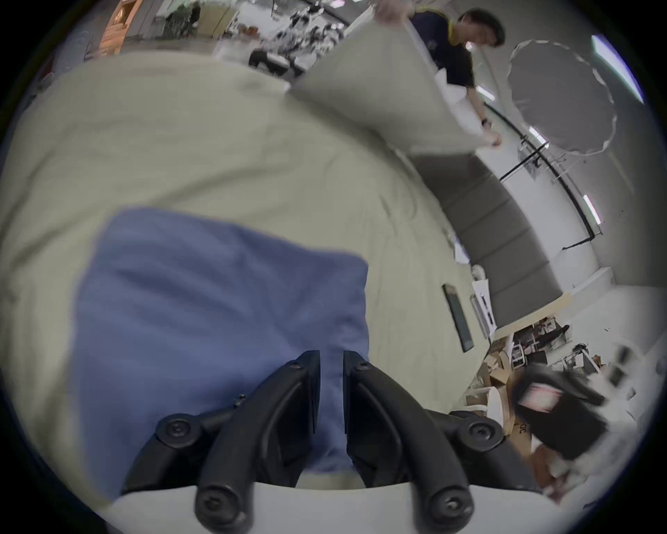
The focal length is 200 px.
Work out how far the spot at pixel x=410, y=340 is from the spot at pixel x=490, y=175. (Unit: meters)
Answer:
0.955m.
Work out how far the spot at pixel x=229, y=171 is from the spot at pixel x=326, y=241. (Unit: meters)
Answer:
0.164m.
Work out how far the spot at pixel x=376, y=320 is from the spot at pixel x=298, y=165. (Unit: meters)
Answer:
0.286m.
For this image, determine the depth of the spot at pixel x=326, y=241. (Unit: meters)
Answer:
0.269m.
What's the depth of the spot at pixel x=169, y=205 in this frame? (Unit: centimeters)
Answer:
14.7cm.
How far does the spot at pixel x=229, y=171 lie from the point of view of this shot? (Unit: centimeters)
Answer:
21.4cm.
